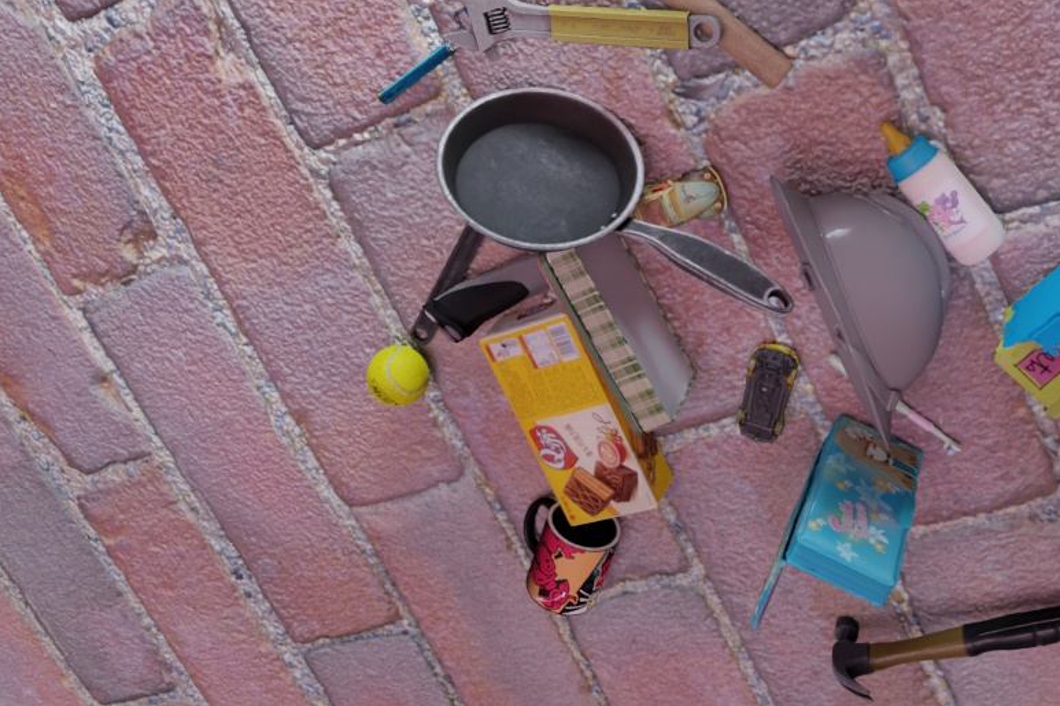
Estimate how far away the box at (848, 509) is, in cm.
116.2
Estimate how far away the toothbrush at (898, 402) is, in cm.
120.6
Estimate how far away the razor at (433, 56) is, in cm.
120.8
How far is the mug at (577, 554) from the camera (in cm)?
138.0
